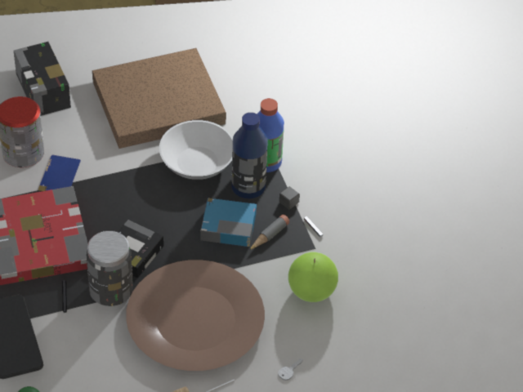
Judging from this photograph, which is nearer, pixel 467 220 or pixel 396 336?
pixel 396 336

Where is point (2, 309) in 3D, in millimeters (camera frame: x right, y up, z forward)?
(-419, -183, 2634)

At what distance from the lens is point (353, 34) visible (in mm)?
3097

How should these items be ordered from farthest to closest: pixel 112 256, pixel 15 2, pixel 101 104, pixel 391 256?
pixel 15 2 > pixel 101 104 > pixel 391 256 > pixel 112 256

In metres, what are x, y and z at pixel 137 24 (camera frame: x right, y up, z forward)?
(-0.235, 0.326, 3.098)

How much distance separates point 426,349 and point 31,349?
0.630 m

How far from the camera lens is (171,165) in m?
2.840

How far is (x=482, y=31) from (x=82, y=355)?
104.8 centimetres

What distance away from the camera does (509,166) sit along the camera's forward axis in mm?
2885

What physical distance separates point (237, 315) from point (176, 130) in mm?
402

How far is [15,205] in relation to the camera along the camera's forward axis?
2.757 metres

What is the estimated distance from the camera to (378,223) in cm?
278.9

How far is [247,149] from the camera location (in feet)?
8.942

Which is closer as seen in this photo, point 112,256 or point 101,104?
point 112,256

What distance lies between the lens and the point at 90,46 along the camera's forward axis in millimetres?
3055

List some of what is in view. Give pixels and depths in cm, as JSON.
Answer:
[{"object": "plate", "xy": [195, 315], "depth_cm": 264.2}, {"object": "key", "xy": [288, 371], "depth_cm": 257.6}]

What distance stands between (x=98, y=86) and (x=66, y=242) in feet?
1.188

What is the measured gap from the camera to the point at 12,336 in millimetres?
2598
